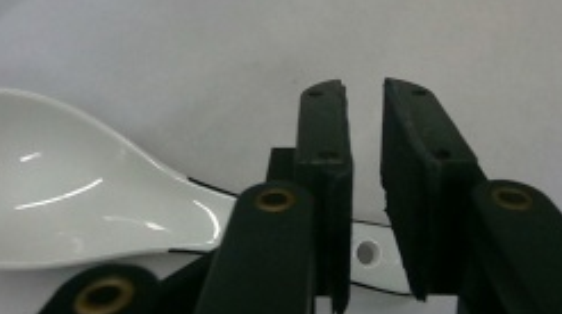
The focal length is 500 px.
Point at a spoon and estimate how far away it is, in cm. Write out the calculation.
Position in the image: (35, 185)
Opposite edges: (54, 101), (54, 265)
Span in pixels = 265 - 101 = 164 px
Physical span ≈ 4.1 cm
Depth = focal length × physical span / span in pixels = 500 × 4.1 / 164 = 12.5 cm
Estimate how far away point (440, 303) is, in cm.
13.9
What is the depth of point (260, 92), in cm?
15.1
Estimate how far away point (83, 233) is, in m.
0.131
